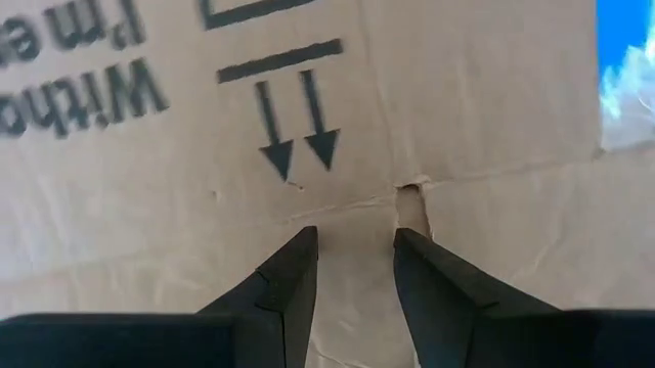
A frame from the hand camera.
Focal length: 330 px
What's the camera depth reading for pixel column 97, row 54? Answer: around 11.0 centimeters
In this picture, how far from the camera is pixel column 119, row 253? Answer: around 12.0 centimeters
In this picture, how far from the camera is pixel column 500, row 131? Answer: around 10.7 centimeters
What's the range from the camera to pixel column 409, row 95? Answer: around 10.7 centimeters
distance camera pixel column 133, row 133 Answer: around 11.3 centimeters
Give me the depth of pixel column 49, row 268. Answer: around 12.2 centimeters
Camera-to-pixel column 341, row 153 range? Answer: around 11.1 centimeters
